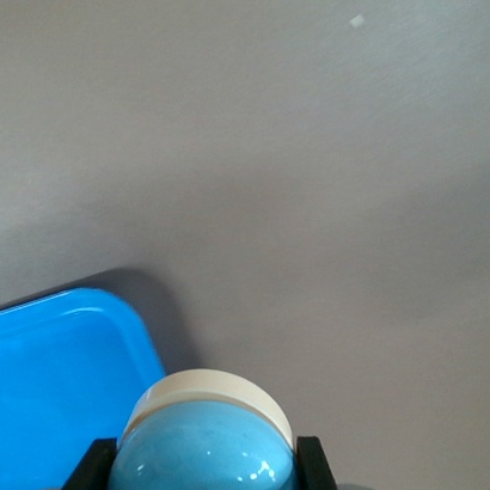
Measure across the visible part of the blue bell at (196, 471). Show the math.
Physical size ≈ 5.3 cm
Edge pixels: (111, 471), (296, 471)
Apparent size = 296 - 111 = 185 px
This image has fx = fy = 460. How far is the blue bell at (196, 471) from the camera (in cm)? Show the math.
Depth = focal length · physical size / apparent size = 460 · 5.3 / 185 = 13.2 cm
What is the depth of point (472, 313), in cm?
29.9
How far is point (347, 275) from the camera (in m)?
0.30
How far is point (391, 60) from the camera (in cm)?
25.6
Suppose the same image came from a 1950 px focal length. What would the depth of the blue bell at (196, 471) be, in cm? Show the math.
Depth = focal length · physical size / apparent size = 1950 · 5.3 / 185 = 55.9 cm
